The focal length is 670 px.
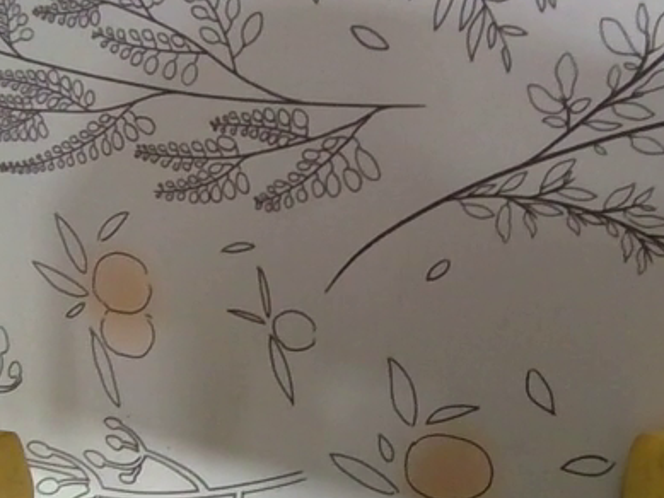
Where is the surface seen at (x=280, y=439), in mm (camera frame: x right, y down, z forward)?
(-8, 30, 105)

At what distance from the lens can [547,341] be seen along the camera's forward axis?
9.2 centimetres

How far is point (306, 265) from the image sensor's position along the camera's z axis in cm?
9.9

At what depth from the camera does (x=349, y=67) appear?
0.09 meters

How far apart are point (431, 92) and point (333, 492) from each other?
0.06 meters

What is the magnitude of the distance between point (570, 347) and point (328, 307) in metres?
0.04

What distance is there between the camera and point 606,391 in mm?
91

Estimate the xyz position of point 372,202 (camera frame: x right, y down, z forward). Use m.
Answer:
(0.006, -0.007, 0.095)

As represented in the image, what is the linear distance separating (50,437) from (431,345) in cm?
6.8

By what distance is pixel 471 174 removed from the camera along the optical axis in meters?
0.09

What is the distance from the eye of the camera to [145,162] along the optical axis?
10.3 cm

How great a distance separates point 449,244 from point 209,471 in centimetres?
5.4

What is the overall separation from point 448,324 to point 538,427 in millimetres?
19

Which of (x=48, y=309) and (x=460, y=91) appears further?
(x=48, y=309)

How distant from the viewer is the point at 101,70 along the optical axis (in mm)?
102

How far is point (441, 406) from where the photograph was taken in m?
0.10

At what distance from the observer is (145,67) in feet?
0.33

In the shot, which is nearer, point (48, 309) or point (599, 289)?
point (599, 289)

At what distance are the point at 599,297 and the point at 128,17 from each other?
80 mm

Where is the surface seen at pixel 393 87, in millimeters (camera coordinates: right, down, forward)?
(9, -22, 92)
